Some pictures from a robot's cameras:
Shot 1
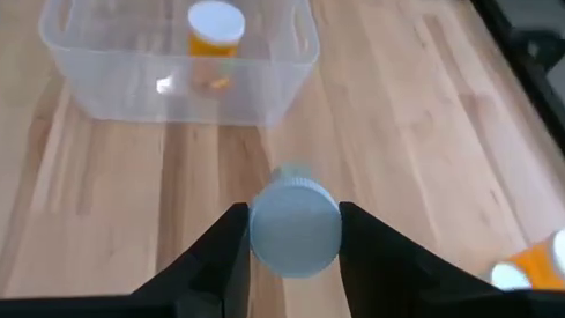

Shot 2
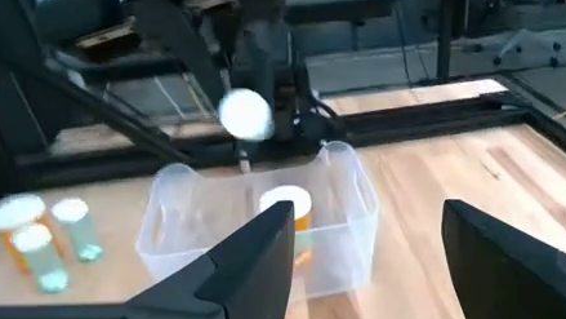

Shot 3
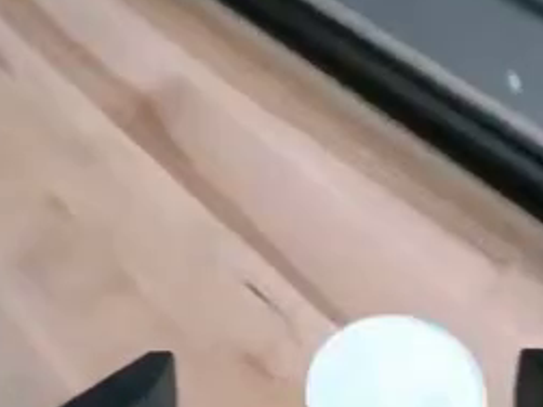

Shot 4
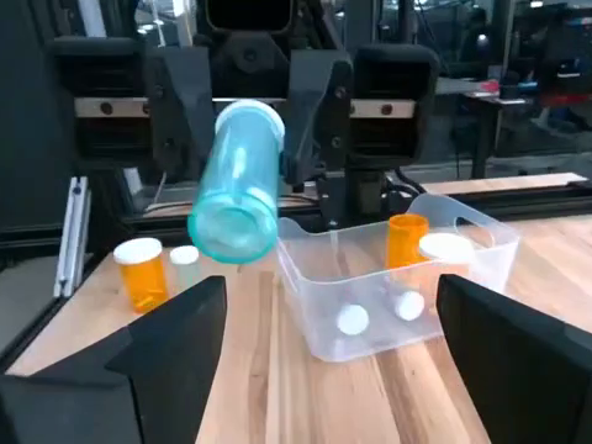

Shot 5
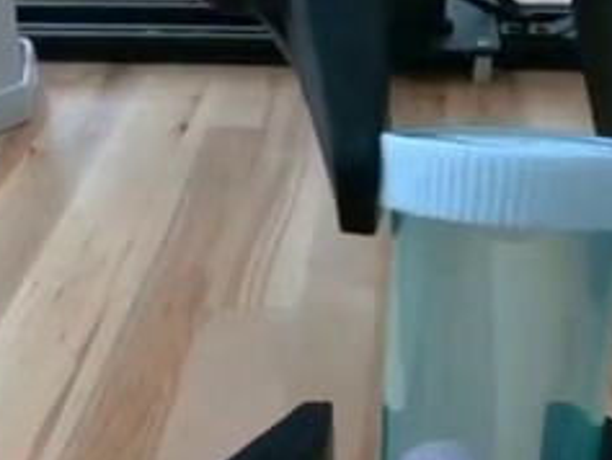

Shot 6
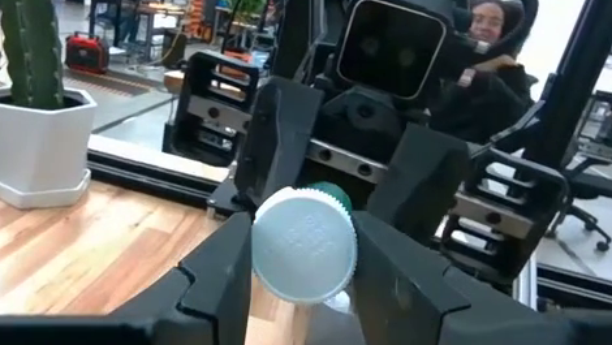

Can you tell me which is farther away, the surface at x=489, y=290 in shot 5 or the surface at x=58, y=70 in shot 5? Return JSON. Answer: {"result": "surface at x=58, y=70 in shot 5"}
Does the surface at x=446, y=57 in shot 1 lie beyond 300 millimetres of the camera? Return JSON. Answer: {"result": true}
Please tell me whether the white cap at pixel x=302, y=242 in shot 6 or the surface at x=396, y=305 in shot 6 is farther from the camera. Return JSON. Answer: {"result": "white cap at pixel x=302, y=242 in shot 6"}
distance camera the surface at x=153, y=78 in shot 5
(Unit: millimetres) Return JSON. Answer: {"result_mm": 601}
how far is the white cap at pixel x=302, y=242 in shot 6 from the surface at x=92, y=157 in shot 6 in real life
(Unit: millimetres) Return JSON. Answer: {"result_mm": 713}
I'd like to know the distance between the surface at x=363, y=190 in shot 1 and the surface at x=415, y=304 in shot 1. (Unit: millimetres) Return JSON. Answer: {"result_mm": 264}
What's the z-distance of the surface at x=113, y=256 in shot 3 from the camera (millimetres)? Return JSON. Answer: {"result_mm": 283}
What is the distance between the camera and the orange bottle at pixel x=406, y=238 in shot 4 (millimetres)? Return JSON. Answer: {"result_mm": 386}
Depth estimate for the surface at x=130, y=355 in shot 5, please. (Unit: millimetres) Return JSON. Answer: {"result_mm": 370}
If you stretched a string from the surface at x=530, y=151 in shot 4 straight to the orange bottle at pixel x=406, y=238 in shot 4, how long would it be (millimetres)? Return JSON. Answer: {"result_mm": 3524}
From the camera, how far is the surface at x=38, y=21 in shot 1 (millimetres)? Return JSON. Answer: {"result_mm": 332}
